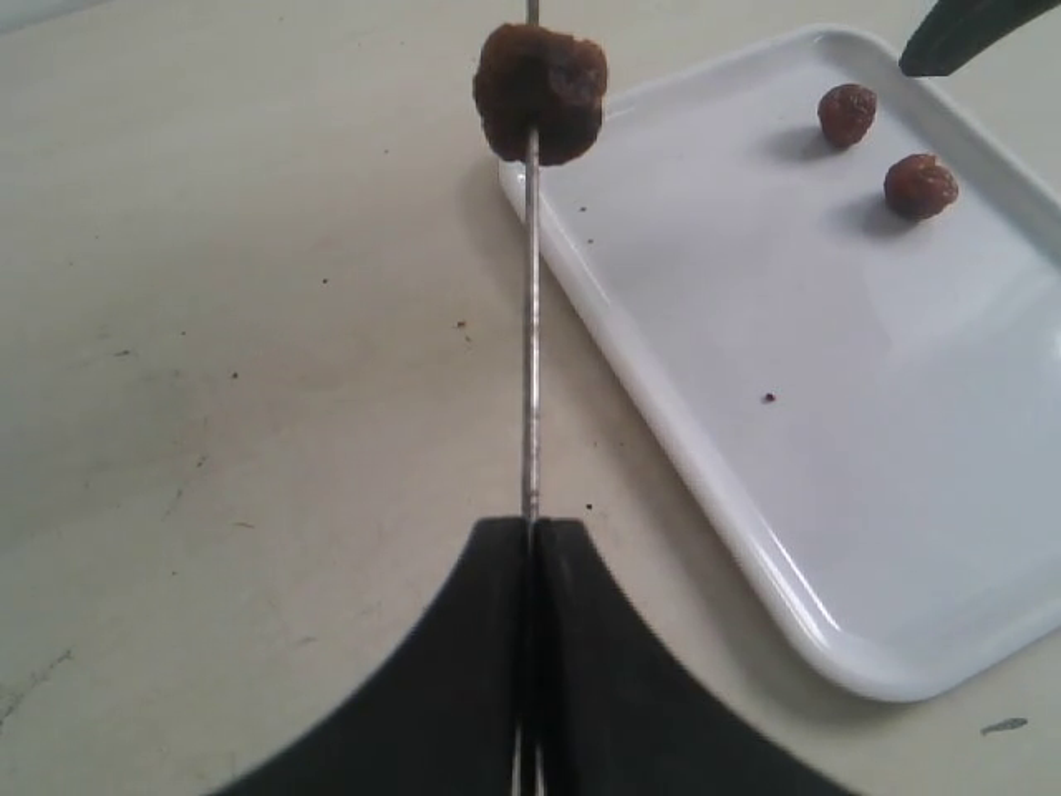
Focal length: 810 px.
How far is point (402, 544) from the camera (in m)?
0.266
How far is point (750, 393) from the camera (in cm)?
28.9
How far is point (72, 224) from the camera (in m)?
0.346
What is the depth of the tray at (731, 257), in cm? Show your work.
Real size ~ 25.7 cm
Opposite edges: (698, 68), (1052, 629)
Size in the image = sqrt((1052 - 698)**2 + (629 - 68)**2) = 663 px
Depth = focal length * real size / size in the image = 810 * 25.7 / 663 = 31.4 cm
